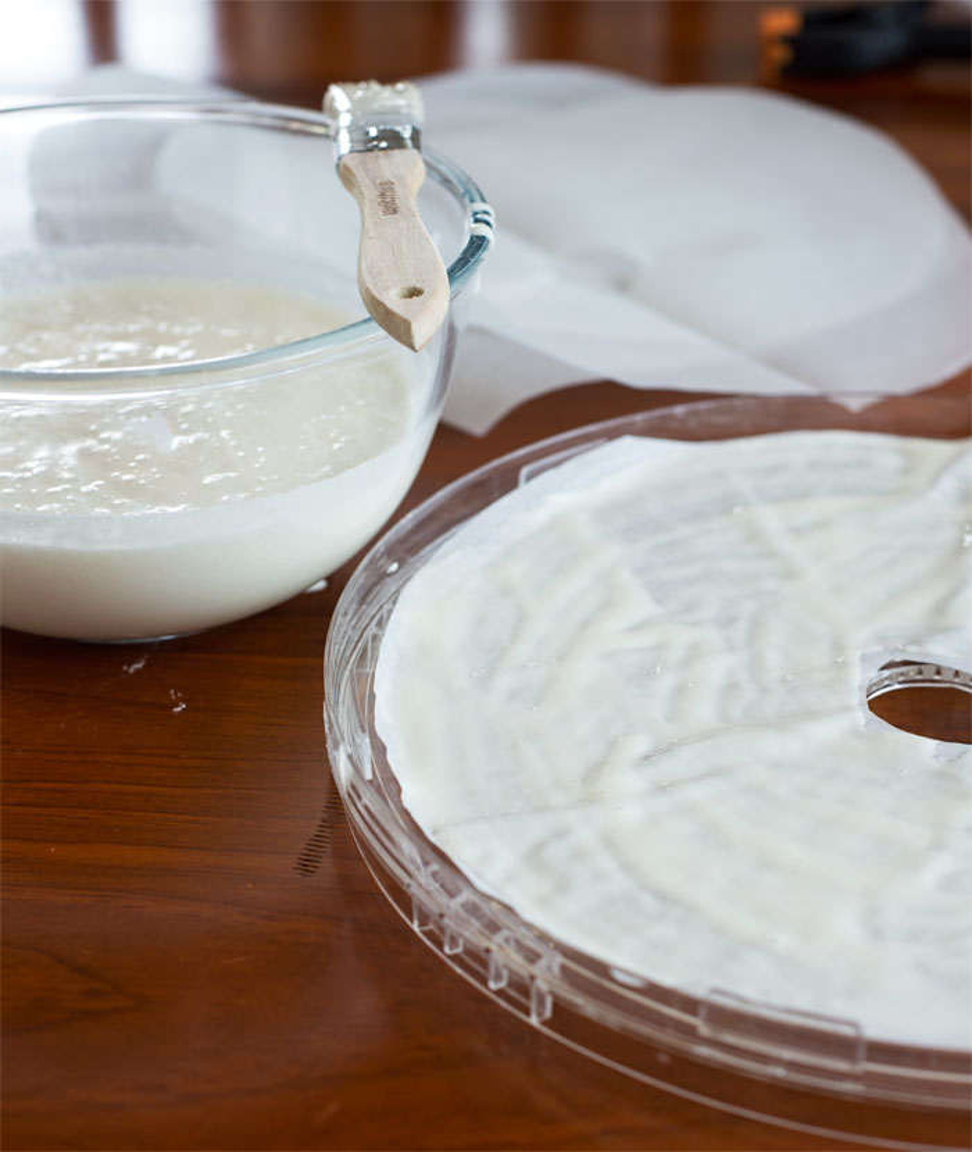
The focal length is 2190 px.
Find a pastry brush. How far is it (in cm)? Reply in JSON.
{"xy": [388, 206], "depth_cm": 88.5}
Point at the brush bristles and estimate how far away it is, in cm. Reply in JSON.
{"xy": [374, 103], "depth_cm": 97.5}
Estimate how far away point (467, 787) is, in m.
0.82
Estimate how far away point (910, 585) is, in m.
0.94
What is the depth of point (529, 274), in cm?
123.5
